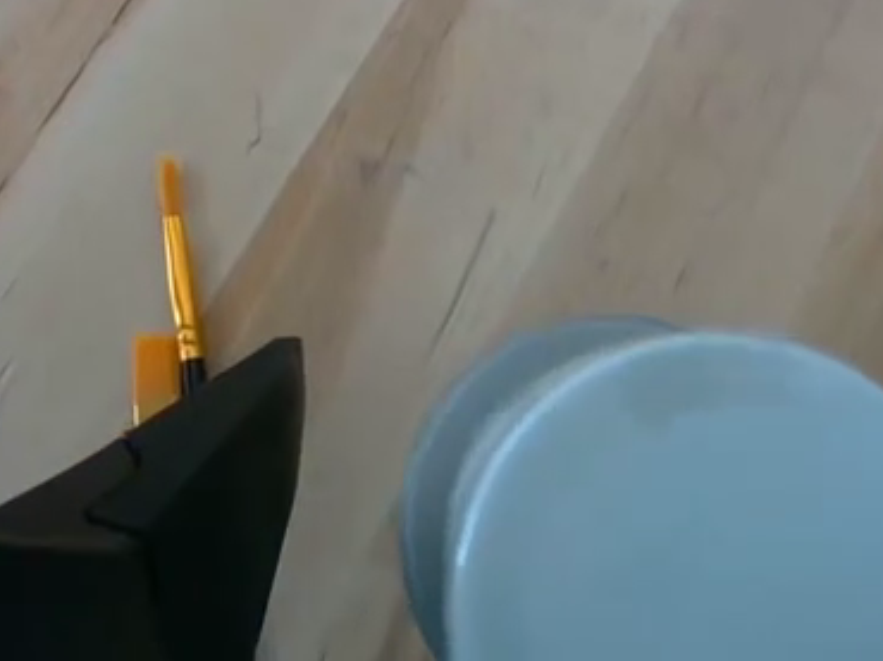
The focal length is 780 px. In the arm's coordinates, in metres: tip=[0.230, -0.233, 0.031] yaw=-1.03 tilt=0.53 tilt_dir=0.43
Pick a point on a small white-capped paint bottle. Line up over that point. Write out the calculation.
Small white-capped paint bottle: at (705, 495)
Spot straight below the gripper: (459, 374)
Error right in the image ≈ 0.007 m
Error up in the image ≈ -0.009 m
Image right, in the arm's axes = (cos(yaw), sin(yaw)) = (cos(-1.03), sin(-1.03)) = (0.515, -0.857)
Image up, in the arm's axes = (-sin(yaw), cos(yaw)) = (0.857, 0.515)
Move = error right × image right + error up × image up = 0.007 × (0.515, -0.857) + (-0.009) × (0.857, 0.515) = (-0.004, -0.011) m
Goal = tip + move = (0.230, -0.233) + (-0.004, -0.011) = (0.226, -0.244) m
Distance to move = √((-0.004)² + (-0.011)²) = 0.012 m
Already lined up (within 0.02 m)? 0.012 < 0.02, so yes
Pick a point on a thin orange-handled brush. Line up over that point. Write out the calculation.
Thin orange-handled brush: at (175, 289)
Spot straight below the gripper: (459, 374)
Error right in the image ≈ -0.050 m
Error up in the image ≈ 0.015 m
Image right, in the arm's axes = (cos(yaw), sin(yaw)) = (cos(-1.03), sin(-1.03)) = (0.515, -0.857)
Image up, in the arm's axes = (-sin(yaw), cos(yaw)) = (0.857, 0.515)
Move = error right × image right + error up × image up = -0.050 × (0.515, -0.857) + 0.015 × (0.857, 0.515) = (-0.013, 0.051) m
Goal = tip + move = (0.230, -0.233) + (-0.013, 0.051) = (0.217, -0.182) m
Distance to move = √((-0.013)² + 0.051²) = 0.053 m
Already lined up (within 0.02 m)? 0.053 ≥ 0.02, so no
